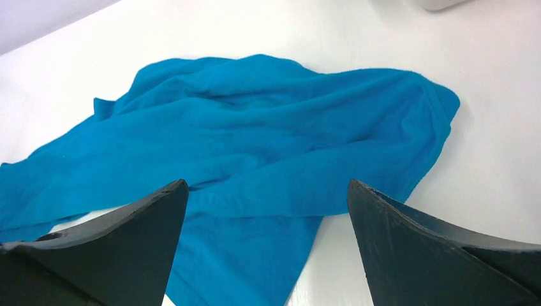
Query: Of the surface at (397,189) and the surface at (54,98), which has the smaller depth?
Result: the surface at (397,189)
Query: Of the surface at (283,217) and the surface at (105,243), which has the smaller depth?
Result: the surface at (105,243)
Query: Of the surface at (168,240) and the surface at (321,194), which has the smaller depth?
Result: the surface at (168,240)
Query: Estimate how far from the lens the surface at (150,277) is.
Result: about 10.4 centimeters
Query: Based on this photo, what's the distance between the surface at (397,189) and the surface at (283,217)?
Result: about 9.6 centimeters
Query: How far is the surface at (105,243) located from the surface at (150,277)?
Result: about 3.6 centimeters
